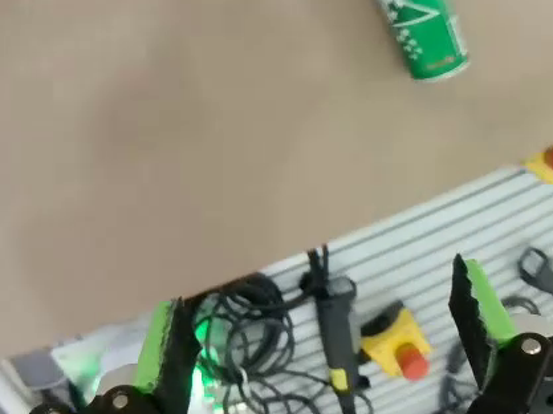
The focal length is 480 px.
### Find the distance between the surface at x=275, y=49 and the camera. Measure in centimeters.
Roughly 35.8 centimeters.

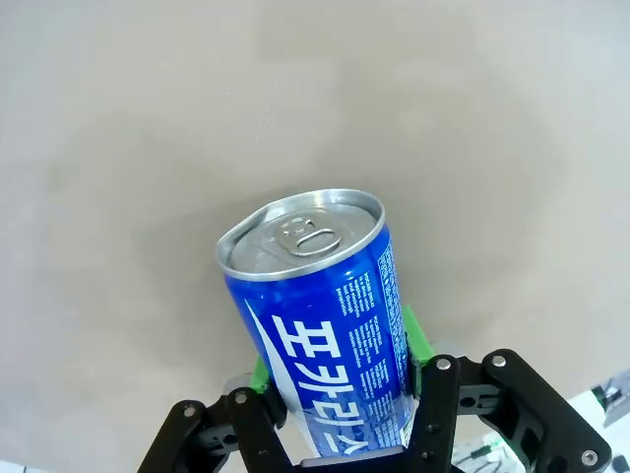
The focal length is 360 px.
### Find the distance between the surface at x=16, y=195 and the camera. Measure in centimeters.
Roughly 12.7 centimeters.

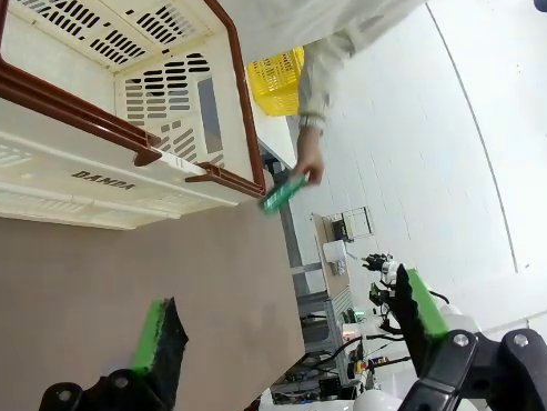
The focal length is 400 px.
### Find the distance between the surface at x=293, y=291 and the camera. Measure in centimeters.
Roughly 121.7 centimeters.

